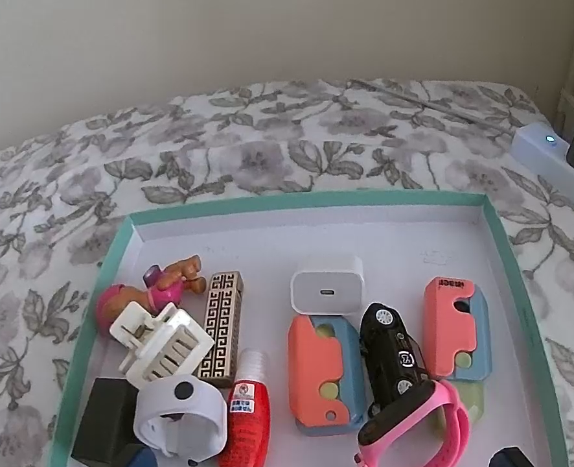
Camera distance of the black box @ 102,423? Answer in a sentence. Its depth is about 18cm.
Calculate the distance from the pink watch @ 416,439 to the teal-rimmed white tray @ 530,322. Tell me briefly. 10cm
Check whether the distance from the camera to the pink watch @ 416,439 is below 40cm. yes
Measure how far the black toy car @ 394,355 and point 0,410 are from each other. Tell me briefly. approx 30cm
